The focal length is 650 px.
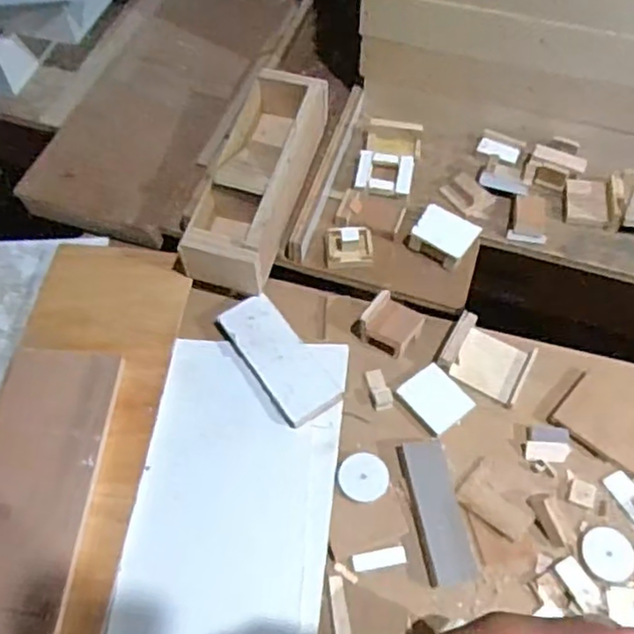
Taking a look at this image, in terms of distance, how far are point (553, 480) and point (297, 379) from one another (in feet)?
1.044

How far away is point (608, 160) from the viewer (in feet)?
3.174

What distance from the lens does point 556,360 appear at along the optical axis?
2.700ft

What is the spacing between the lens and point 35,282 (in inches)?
34.44

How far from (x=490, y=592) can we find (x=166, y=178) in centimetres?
69.6

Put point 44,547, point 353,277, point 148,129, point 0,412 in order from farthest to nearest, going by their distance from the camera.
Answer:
1. point 148,129
2. point 353,277
3. point 0,412
4. point 44,547

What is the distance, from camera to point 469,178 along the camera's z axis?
95.4 centimetres

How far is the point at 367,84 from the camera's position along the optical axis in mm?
987

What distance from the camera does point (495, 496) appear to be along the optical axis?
2.403ft

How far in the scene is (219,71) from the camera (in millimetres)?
1078

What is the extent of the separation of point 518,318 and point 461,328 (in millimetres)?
168

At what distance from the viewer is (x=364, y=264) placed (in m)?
0.870

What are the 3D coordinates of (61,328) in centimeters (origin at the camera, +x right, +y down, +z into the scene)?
(-31.7, 1.4, 79.8)

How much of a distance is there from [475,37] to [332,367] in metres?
0.506

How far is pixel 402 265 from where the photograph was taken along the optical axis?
2.869 feet

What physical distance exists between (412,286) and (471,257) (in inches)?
3.69

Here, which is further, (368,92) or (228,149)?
(368,92)

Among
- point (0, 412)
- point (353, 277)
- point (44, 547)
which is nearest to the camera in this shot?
point (44, 547)

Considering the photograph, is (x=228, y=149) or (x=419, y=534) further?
(x=228, y=149)

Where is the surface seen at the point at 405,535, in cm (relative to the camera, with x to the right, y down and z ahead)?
(9.7, 24.0, 70.9)

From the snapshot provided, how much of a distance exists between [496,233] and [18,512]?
688 mm

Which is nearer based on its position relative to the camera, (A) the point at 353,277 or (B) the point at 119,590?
(B) the point at 119,590

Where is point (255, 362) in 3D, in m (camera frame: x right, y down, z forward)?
(-0.075, 0.055, 0.785)
